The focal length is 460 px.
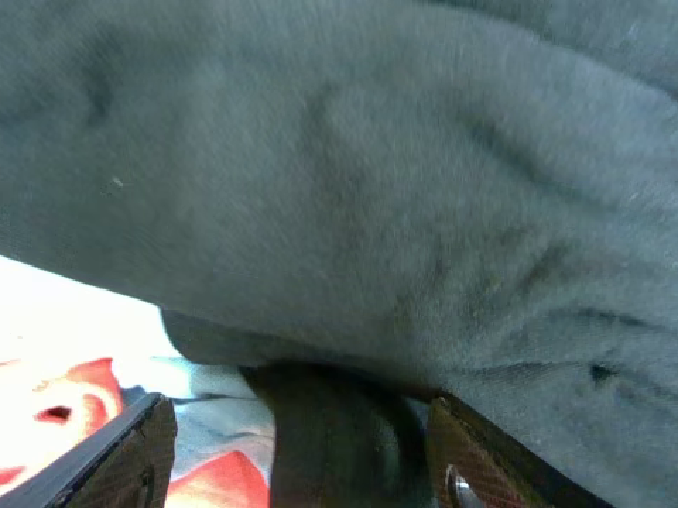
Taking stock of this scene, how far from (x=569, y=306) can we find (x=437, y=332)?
0.099ft

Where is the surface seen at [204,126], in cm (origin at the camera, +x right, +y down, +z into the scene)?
(-2.7, -2.6, 9.0)

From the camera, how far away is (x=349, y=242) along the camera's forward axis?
0.311 feet

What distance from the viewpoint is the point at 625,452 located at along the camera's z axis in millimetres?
112

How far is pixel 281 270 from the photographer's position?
0.093m

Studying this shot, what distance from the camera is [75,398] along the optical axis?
10.7 centimetres

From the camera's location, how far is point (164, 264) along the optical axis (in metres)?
0.091

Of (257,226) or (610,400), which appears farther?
(610,400)

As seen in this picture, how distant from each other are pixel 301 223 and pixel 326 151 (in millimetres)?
15

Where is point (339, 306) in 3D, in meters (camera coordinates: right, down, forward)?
(0.000, 0.011, 0.096)

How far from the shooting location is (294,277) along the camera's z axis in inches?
3.68

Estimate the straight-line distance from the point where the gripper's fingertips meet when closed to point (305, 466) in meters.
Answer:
0.013

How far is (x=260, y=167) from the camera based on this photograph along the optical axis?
0.090 metres

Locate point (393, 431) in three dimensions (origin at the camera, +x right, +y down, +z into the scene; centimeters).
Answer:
(1.2, 4.0, 10.4)

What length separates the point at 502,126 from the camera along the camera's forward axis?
10.3cm

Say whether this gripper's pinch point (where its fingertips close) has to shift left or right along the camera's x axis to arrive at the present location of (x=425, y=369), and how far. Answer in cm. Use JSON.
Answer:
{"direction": "right", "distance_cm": 2.7}

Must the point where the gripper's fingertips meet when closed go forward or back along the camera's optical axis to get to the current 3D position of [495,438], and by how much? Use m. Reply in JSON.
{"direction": "back", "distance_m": 0.021}

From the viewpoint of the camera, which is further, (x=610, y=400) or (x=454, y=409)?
(x=610, y=400)

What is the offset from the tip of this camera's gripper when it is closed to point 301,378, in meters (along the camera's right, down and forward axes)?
(0.000, -0.006, 0.011)

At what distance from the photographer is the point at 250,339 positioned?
9.9 centimetres

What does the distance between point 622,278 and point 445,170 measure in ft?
0.152

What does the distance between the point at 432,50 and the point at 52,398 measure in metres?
0.122

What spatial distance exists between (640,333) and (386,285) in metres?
0.059
